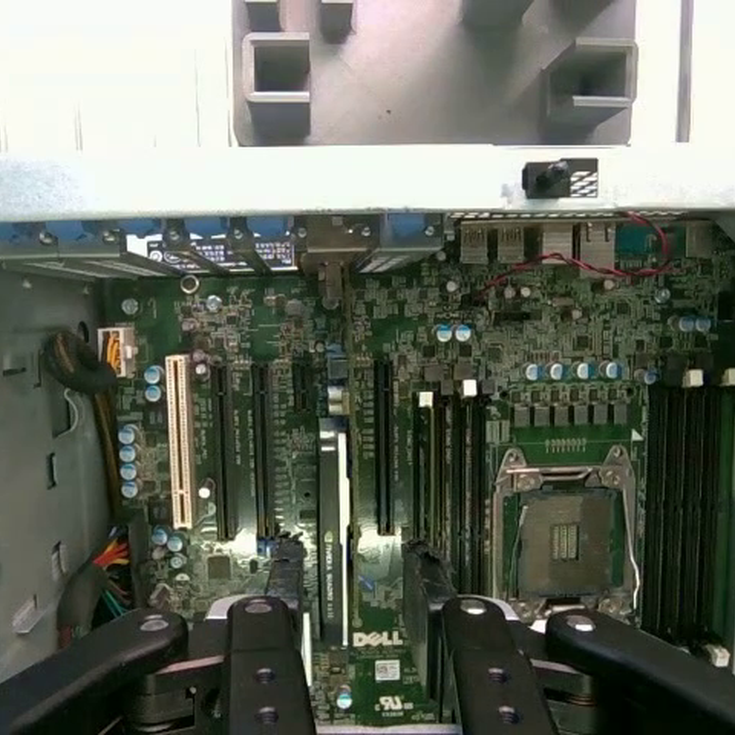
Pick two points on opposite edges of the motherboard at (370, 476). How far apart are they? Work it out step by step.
Physical size: about 31.1 cm
Opposite edges: (125, 497), (723, 446)
Apparent size = sqrt((723 - 125)^2 + (497 - 446)^2) = 600 px
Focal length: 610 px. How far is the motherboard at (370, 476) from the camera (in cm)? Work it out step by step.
Depth = focal length * physical size / apparent size = 610 * 31.1 / 600 = 31.6 cm
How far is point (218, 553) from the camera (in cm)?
31.3
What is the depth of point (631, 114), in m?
0.31
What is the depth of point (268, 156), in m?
0.15
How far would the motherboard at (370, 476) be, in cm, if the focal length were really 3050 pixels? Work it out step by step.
Depth = focal length * physical size / apparent size = 3050 * 31.1 / 600 = 158.1 cm
